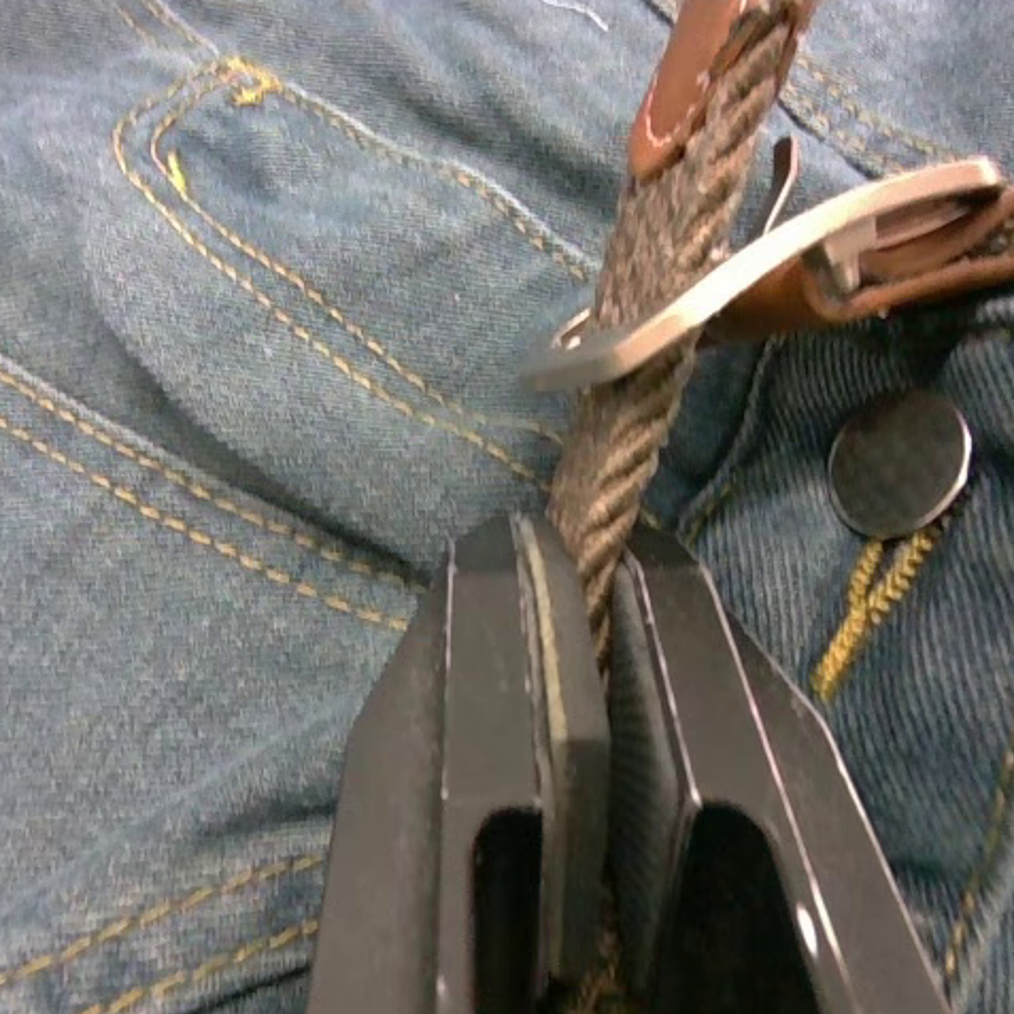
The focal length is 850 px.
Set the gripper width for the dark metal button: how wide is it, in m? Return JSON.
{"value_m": 0.015}
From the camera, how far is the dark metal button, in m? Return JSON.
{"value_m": 0.087}
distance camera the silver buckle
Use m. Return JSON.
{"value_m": 0.074}
